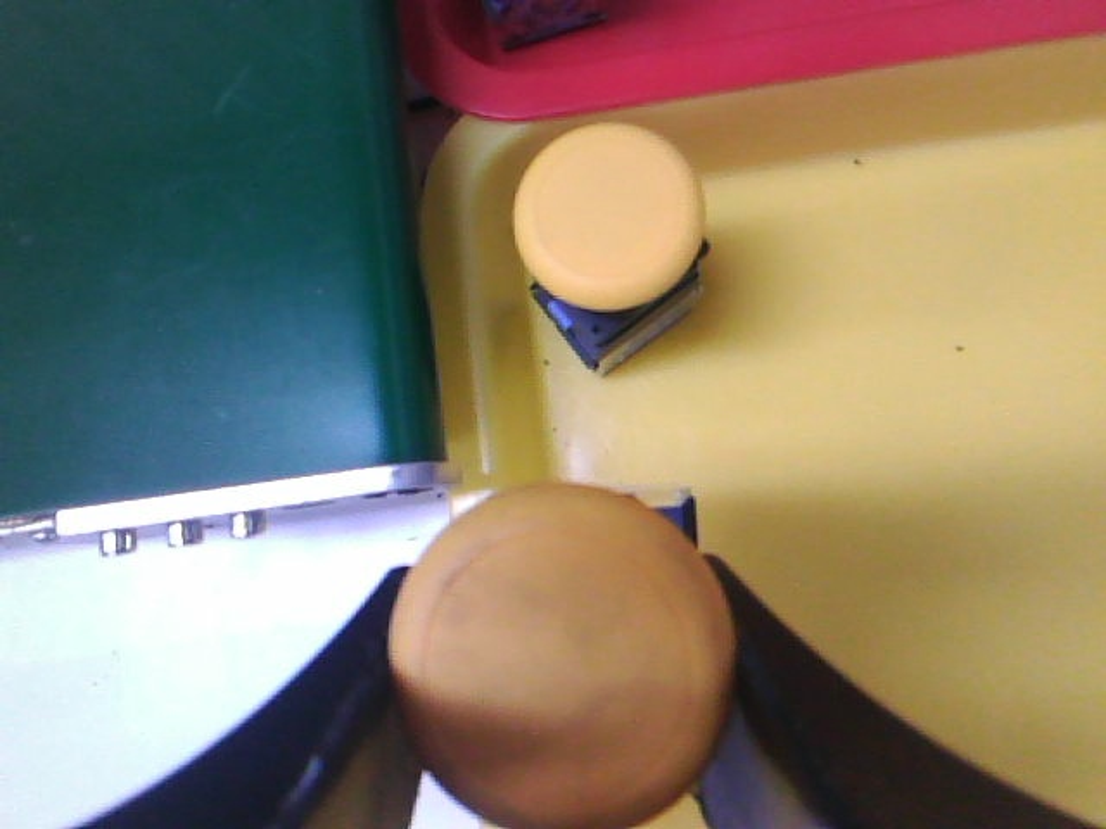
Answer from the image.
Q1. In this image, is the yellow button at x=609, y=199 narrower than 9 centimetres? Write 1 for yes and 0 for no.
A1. 1

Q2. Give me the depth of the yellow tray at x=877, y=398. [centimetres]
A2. 23.5 centimetres

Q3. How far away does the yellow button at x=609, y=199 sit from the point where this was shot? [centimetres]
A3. 17.3 centimetres

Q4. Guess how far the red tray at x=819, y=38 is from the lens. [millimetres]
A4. 221 millimetres

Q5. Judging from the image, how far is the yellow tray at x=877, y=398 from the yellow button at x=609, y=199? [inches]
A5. 4.2 inches

